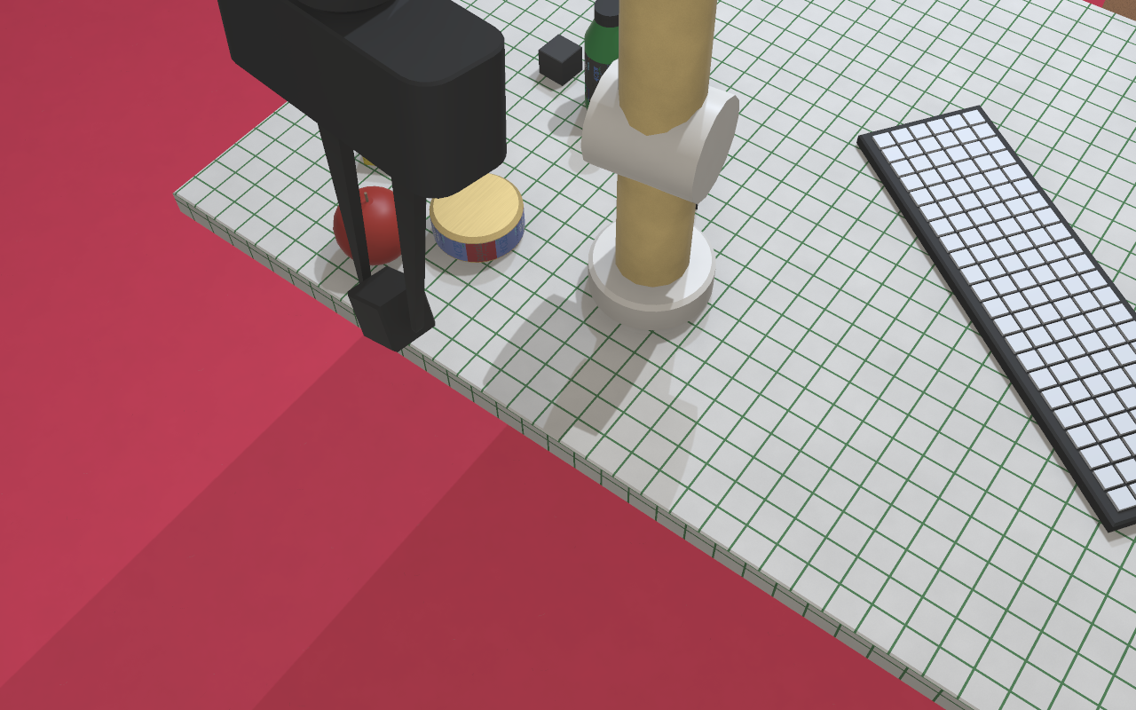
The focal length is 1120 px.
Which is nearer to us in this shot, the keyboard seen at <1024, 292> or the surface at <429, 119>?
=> The surface at <429, 119> is nearer the lens.
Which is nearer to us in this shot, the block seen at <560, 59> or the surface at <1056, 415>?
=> The surface at <1056, 415> is nearer the lens.
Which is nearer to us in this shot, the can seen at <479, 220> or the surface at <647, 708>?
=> The can seen at <479, 220> is nearer the lens.
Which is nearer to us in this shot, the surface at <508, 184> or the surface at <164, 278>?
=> The surface at <508, 184> is nearer the lens.
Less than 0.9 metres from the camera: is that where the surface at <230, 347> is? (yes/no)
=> No
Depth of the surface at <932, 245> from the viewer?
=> Its depth is about 0.998 metres.
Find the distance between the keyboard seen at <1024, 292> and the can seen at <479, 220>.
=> About 0.476 metres apart.
